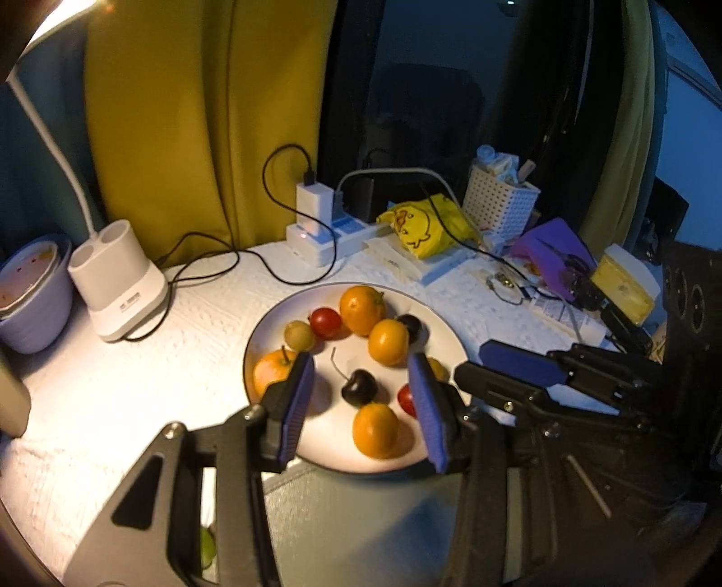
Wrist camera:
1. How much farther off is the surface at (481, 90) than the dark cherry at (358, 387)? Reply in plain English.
The difference in camera distance, the surface at (481, 90) minus the dark cherry at (358, 387), is 28.0 cm.
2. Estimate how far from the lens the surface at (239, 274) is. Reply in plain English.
From the look of it, the surface at (239, 274) is 30.2 cm from the camera.
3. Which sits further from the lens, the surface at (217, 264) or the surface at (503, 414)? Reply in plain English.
In this photo, of the surface at (503, 414) and the surface at (217, 264), the more distant one is the surface at (217, 264).
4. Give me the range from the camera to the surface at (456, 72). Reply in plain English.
The estimated depth of the surface at (456, 72) from the camera is 39.7 cm.
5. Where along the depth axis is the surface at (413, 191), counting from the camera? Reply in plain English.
The estimated depth of the surface at (413, 191) from the camera is 37.8 cm.
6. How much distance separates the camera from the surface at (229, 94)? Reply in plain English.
The z-distance from the camera to the surface at (229, 94) is 19.9 cm.
